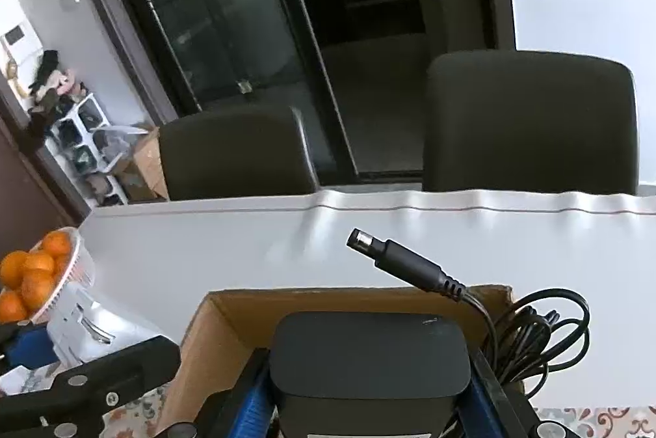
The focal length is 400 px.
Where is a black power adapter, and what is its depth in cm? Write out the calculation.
Pixel: (357, 381)
Opposite edges: (271, 381), (469, 381)
Size in pixels = 469 - 271 = 198 px
Physical size ≈ 5.0 cm
Distance = focal length · physical size / size in pixels = 400 · 5.0 / 198 = 10.1 cm
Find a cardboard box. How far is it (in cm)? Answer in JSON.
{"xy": [237, 322], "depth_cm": 32.6}
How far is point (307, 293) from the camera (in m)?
0.281
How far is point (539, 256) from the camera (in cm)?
43.9
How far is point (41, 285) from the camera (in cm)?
49.2
